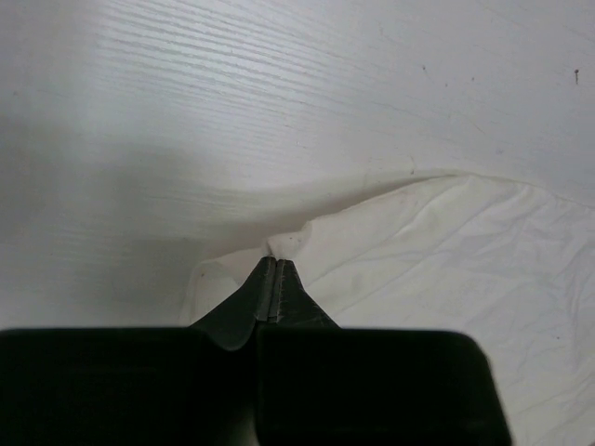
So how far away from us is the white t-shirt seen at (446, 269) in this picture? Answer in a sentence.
The distance from the camera to the white t-shirt seen at (446, 269) comes out to 258 mm.
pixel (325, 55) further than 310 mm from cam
No.
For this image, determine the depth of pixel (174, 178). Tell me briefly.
The depth at pixel (174, 178) is 182 mm.
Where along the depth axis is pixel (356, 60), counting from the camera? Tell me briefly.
Pixel (356, 60) is at a depth of 195 mm.
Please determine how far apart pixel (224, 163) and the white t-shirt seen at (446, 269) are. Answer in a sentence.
Pixel (224, 163) and the white t-shirt seen at (446, 269) sit about 173 mm from each other.
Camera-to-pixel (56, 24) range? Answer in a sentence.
As far as I can tell, pixel (56, 24) is 150 mm from the camera.
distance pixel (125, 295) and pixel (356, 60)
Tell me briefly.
The Euclidean distance from pixel (125, 295) to pixel (356, 60) measures 175 mm.
